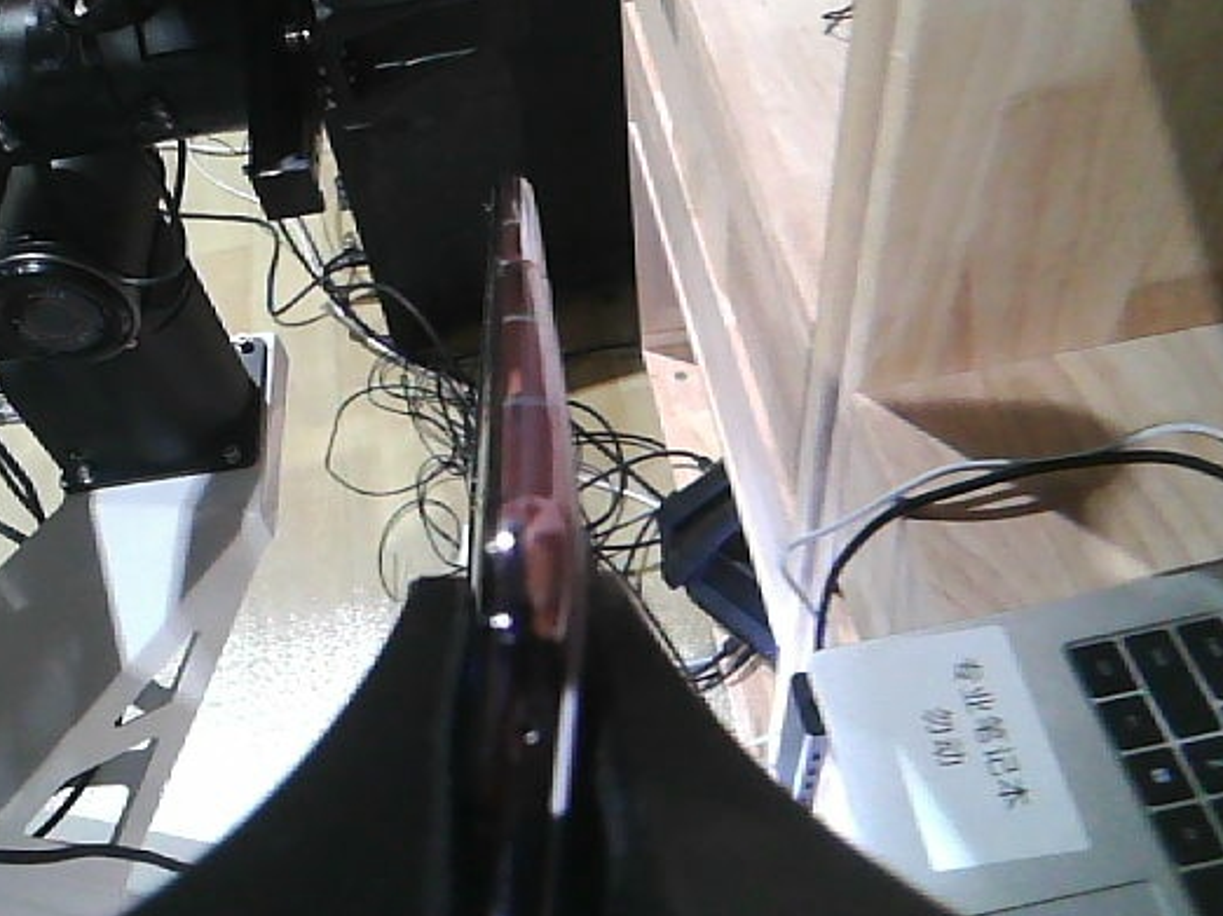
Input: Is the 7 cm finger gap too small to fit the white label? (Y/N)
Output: N
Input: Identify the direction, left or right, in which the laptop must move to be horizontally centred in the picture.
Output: Left
